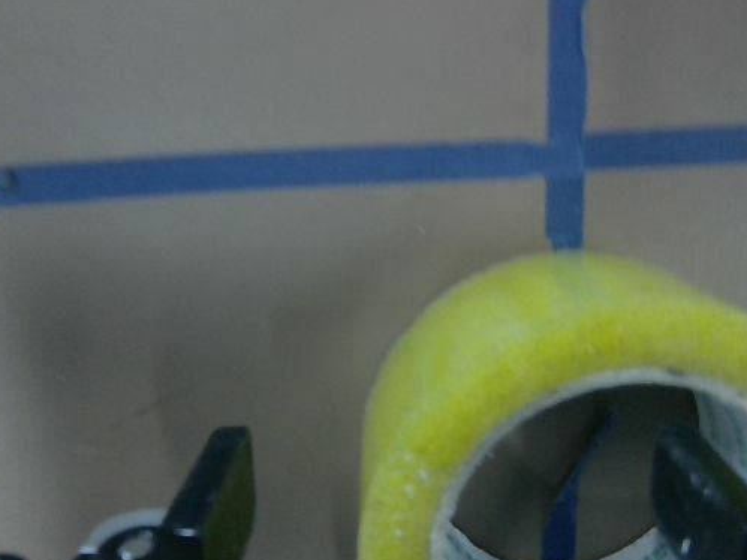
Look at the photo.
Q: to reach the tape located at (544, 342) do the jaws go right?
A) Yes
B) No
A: A
